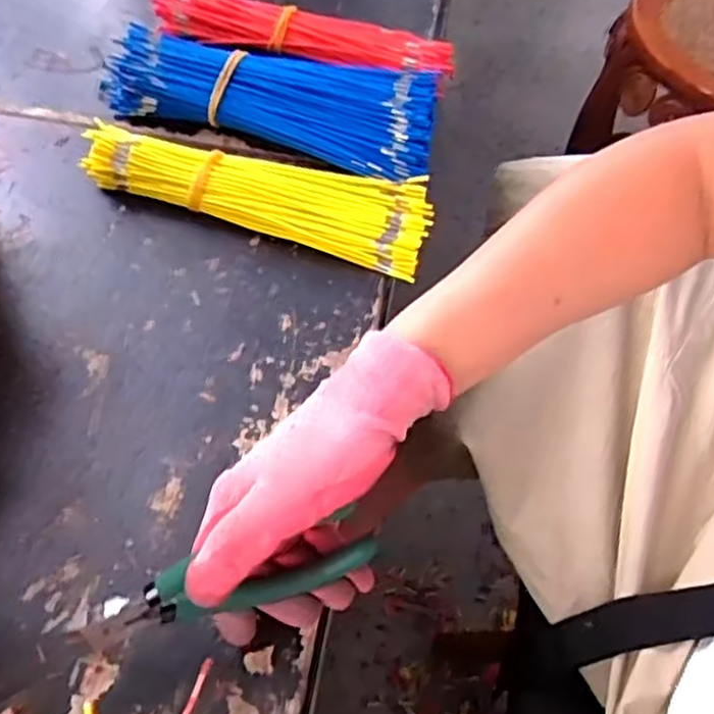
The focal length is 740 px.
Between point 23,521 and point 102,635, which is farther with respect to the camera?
point 23,521

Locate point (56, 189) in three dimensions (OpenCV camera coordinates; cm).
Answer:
(-21.3, -11.9, 53.0)

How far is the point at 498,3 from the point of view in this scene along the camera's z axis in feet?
4.608

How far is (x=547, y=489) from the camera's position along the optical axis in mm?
519

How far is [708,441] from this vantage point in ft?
1.648

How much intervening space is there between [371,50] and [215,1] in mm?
134

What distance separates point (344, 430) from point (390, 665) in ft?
2.263

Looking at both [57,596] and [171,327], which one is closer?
[57,596]

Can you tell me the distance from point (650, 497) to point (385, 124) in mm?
316

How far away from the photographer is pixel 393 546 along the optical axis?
967mm

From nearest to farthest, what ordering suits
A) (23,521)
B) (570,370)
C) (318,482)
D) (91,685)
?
(318,482), (91,685), (23,521), (570,370)

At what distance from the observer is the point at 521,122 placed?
1.365 metres

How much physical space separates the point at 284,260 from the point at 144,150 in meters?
0.123

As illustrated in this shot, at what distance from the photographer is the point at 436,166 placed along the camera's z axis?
1.239 m

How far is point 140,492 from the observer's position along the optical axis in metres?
0.416

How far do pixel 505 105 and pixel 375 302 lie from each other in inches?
40.81

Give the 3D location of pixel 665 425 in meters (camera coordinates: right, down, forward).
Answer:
(0.208, 0.046, 0.497)

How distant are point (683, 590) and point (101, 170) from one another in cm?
46.4

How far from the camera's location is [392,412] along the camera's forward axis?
32.4 cm

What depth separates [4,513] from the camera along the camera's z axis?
1.342ft

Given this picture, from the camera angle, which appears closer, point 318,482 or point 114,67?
point 318,482

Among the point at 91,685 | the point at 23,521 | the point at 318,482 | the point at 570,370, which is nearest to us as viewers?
the point at 318,482

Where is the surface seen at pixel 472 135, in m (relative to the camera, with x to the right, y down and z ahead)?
(0.208, -0.398, 1.334)
